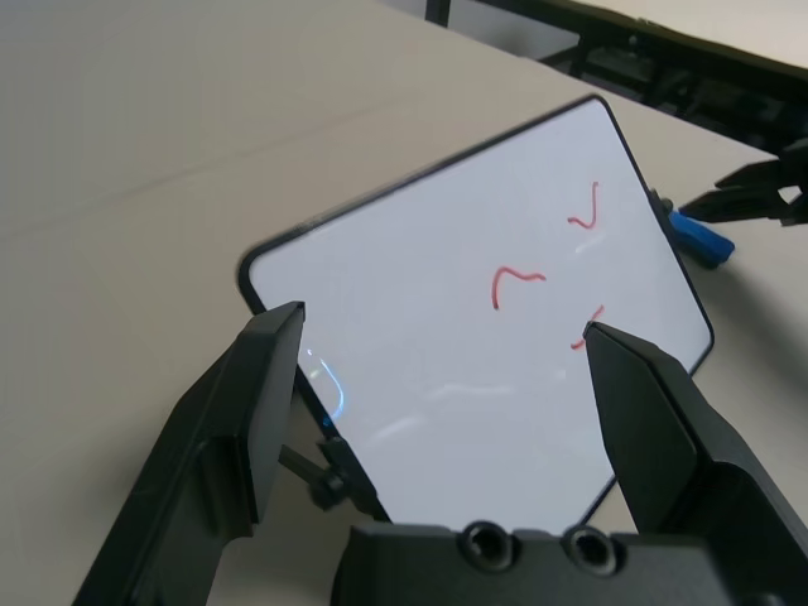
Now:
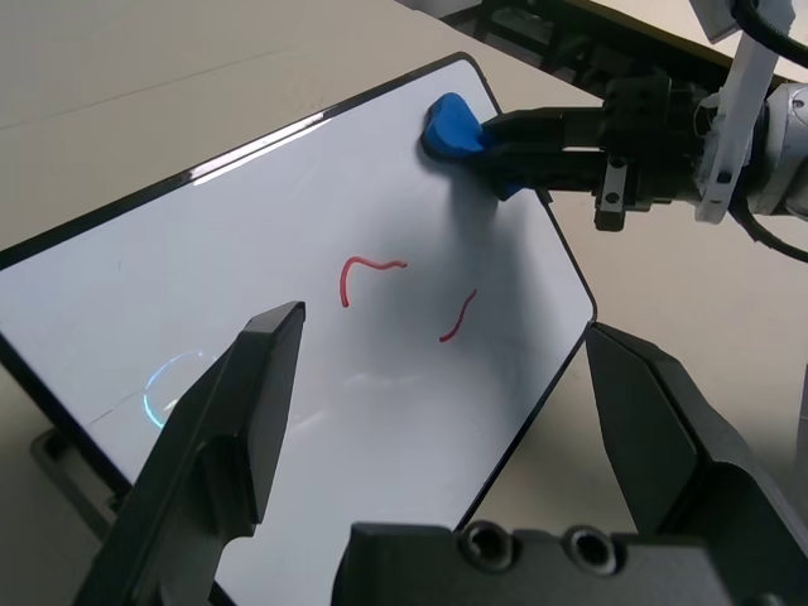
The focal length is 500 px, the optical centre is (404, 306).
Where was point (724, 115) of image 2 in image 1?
out of view
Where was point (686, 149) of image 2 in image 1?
out of view
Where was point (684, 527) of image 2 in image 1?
on the gripper
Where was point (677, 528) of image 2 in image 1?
on the gripper
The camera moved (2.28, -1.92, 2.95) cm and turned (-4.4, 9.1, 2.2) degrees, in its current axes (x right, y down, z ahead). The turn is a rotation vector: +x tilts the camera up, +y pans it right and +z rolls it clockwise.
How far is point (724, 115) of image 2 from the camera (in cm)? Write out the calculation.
Same point in image 1: out of view, so can't triangulate
Depth by eye ≈ 21.8 cm
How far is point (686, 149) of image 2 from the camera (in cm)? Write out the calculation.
Same point in image 1: out of view, so can't triangulate
Depth by eye ≈ 22.9 cm
